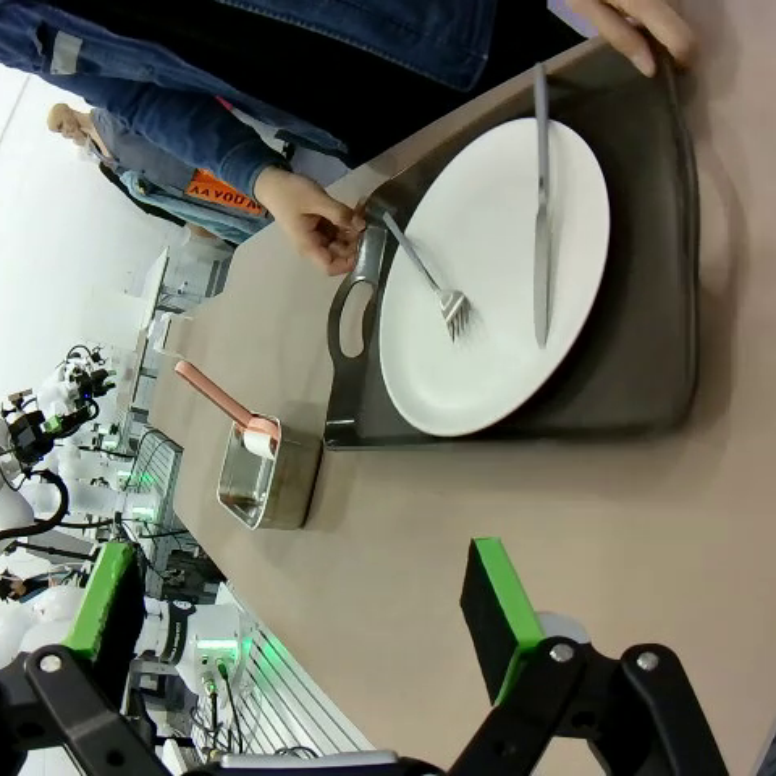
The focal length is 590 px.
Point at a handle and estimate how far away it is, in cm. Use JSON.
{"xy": [186, 367], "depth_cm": 66.4}
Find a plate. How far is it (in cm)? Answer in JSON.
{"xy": [472, 225], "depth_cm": 46.2}
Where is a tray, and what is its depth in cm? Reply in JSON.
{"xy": [628, 375], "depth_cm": 30.6}
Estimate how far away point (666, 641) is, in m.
0.243
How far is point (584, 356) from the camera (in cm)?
34.3
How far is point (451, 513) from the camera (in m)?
0.426
